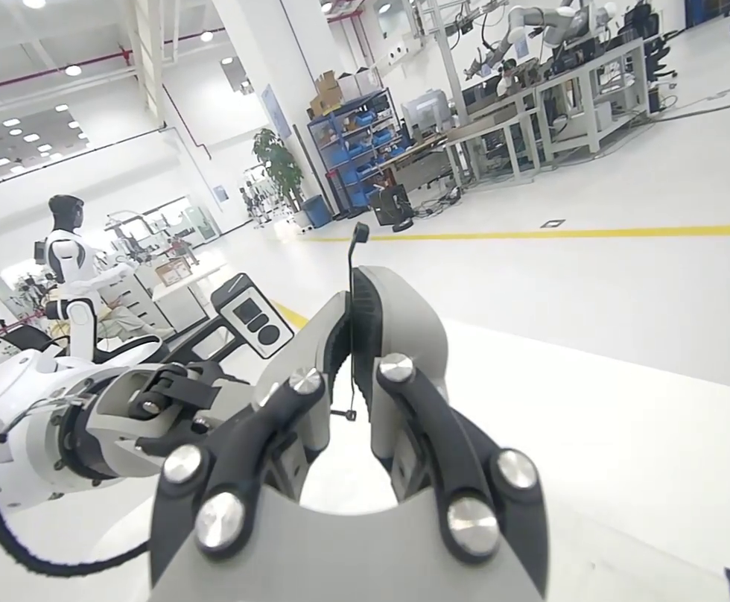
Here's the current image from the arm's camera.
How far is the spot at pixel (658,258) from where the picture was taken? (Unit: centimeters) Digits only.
161.3
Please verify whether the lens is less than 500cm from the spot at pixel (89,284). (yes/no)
yes
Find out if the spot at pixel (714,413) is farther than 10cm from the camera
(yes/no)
yes
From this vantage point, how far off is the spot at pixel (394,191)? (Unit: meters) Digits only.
3.876
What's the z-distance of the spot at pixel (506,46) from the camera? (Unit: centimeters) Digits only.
294.5
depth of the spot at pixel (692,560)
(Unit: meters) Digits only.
0.228
